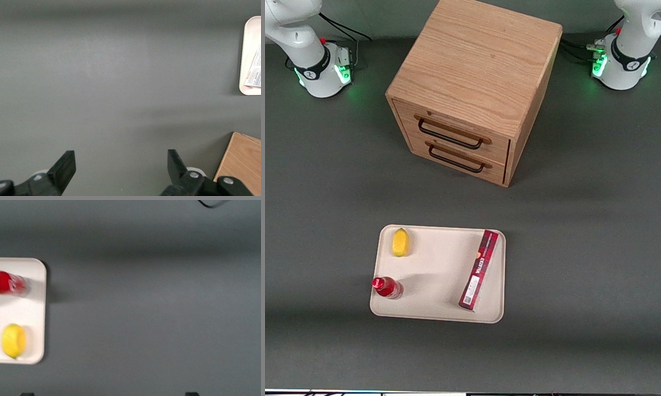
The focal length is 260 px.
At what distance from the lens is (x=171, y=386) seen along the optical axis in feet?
2.092

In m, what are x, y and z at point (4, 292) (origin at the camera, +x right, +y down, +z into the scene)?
(-0.272, -0.011, 0.541)

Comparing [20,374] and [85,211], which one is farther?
[85,211]

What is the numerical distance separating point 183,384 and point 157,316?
7.28 inches

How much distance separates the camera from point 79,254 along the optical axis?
2.180 feet

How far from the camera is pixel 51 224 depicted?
26.40 inches

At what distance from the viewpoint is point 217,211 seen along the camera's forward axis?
0.679m

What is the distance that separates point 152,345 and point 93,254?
281 millimetres

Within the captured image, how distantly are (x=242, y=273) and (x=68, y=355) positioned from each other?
49.4cm

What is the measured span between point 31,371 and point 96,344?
0.592 feet

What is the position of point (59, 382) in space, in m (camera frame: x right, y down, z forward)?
(-0.182, 0.218, 0.634)

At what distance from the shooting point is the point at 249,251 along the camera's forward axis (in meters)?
0.670

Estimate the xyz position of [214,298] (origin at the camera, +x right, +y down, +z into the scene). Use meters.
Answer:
(0.216, 0.001, 0.659)

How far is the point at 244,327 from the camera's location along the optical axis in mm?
653

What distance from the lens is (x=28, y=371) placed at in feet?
2.084

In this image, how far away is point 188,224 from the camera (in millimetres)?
675

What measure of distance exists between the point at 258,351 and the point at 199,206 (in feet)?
1.332

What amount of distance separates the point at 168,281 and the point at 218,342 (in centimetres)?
20.0

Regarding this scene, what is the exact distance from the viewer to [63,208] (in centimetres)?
67.5
